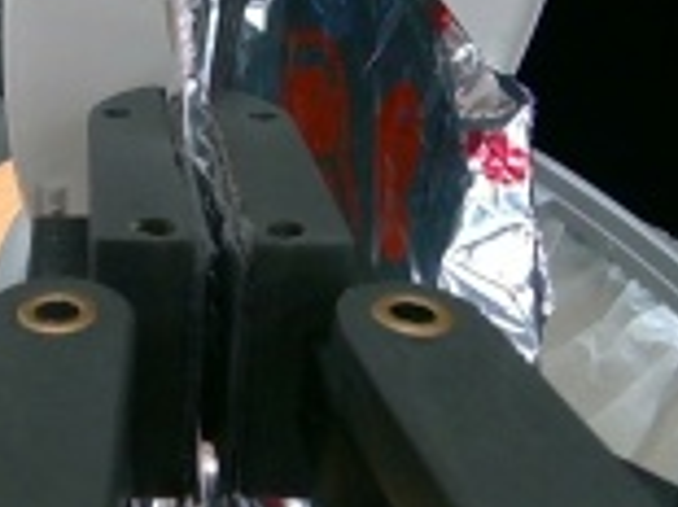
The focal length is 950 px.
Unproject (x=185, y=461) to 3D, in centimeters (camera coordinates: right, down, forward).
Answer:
(-1.5, 2.0, 9.1)

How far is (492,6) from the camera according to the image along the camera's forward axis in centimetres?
28.7

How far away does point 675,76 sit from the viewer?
96.3 cm

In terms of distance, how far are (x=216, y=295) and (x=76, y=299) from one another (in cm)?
1.7

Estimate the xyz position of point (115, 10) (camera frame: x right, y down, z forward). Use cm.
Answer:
(-4.9, -5.4, 20.5)

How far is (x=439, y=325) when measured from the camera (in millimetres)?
82

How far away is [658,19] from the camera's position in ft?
3.084

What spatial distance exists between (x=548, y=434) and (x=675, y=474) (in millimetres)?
232

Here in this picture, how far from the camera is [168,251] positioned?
0.084 metres

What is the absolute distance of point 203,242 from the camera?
0.087 meters

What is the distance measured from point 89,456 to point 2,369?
0.011m

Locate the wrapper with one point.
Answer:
(365, 98)

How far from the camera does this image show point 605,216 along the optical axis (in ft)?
1.003

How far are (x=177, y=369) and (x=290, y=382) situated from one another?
1.1 centimetres

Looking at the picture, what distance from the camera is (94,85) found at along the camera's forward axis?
0.213 meters
